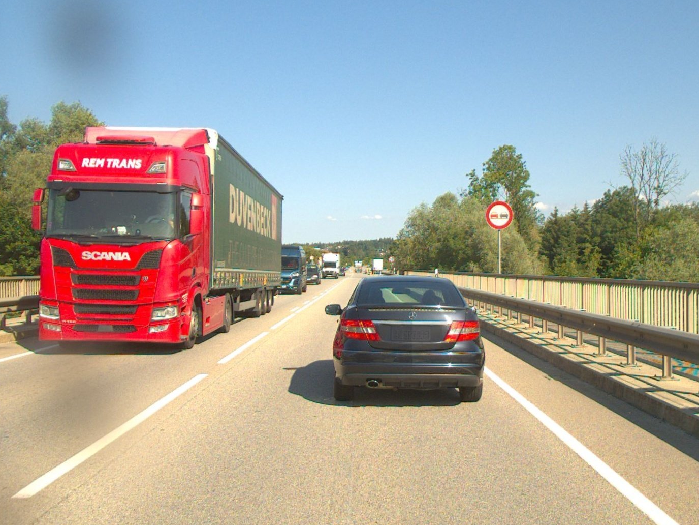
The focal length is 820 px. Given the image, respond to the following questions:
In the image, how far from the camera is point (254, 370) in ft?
39.9

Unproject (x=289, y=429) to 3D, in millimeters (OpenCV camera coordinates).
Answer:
(-565, 1511, 7805)

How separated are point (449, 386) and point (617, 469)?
2376mm

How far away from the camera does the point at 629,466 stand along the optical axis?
6300 millimetres

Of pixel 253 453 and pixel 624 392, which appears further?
pixel 624 392

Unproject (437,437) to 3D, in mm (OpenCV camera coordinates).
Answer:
(793, 1510, 7400)

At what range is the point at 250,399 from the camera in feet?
31.2

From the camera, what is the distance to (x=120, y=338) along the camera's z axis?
14226 millimetres

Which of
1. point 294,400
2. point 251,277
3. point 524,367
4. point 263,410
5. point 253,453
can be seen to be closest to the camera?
point 253,453

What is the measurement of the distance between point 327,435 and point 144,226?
9.67 meters

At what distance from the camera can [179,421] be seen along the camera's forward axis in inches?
321

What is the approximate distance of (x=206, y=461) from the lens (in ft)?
21.4

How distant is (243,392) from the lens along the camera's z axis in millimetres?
9964

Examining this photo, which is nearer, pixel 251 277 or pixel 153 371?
pixel 153 371

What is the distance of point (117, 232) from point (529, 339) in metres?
7.67

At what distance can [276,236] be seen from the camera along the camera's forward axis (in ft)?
91.5

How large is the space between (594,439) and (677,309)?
5.96 meters

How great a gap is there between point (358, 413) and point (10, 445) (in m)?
3.30

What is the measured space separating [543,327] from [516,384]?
6879 mm

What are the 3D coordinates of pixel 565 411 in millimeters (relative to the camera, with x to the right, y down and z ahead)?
(2286, 1510, 8616)

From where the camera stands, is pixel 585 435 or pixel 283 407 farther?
pixel 283 407

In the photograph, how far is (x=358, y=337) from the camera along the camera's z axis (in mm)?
8305

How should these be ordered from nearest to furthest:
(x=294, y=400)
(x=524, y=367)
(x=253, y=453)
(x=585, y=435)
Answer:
(x=253, y=453) → (x=585, y=435) → (x=294, y=400) → (x=524, y=367)
